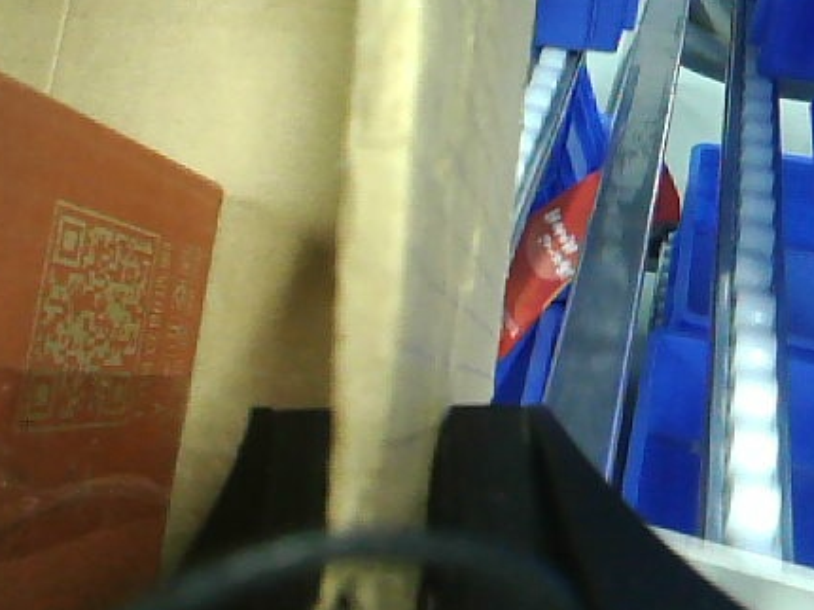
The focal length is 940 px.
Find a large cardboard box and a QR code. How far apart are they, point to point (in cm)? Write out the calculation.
Large cardboard box: at (294, 17), depth ≈ 28.3 cm
QR code: at (91, 311), depth ≈ 17.7 cm
Gap across the image ≈ 8.3 cm
Depth gap = 28.3 - 17.7 = 10.6 cm
Total distance = sqrt(gap across the image^2 + depth gap^2) = sqrt(8.3^2 + 10.6^2) = 13.5 cm
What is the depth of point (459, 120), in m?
0.109
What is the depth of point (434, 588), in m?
0.092
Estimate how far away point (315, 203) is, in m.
0.270
